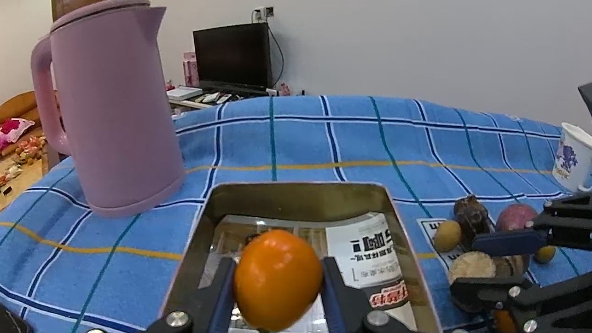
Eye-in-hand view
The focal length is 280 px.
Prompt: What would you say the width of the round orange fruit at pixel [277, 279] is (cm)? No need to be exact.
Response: 3

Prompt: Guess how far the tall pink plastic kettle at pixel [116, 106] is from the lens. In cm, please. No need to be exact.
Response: 23

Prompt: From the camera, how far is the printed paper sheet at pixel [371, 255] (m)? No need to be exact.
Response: 0.22

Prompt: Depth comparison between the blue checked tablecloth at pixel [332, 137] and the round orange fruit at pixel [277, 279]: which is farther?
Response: blue checked tablecloth

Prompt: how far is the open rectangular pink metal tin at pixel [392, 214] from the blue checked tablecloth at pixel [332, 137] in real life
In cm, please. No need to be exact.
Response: 19

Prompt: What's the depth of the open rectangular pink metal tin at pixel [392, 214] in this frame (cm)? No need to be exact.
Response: 21

